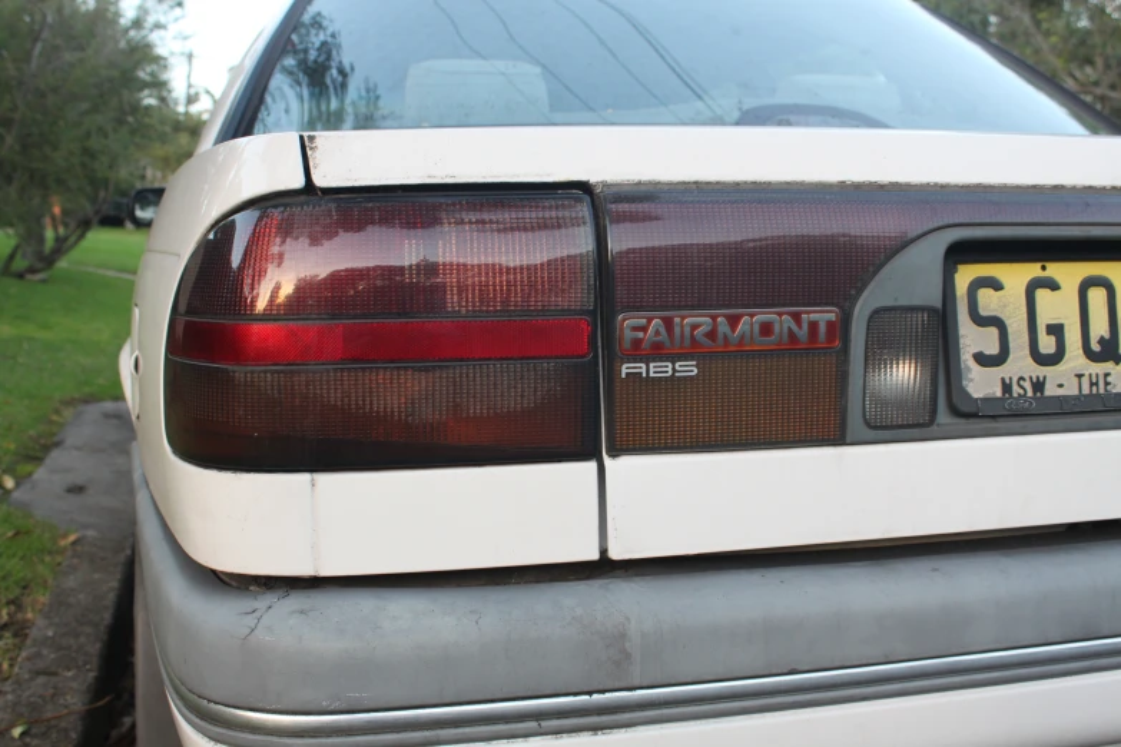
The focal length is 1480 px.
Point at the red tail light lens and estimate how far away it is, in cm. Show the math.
Pixel: (388, 335)
Edges: (169, 357), (590, 314)
Span in pixels = √((590 - 169)² + (357 - 314)²) = 423 px
Physical span ≈ 34.0 cm
Distance from the camera = focal length × physical span / span in pixels = 1480 × 34.0 / 423 = 119.0 cm
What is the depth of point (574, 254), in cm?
120.0
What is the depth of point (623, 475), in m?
1.206
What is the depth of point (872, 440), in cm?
125.1
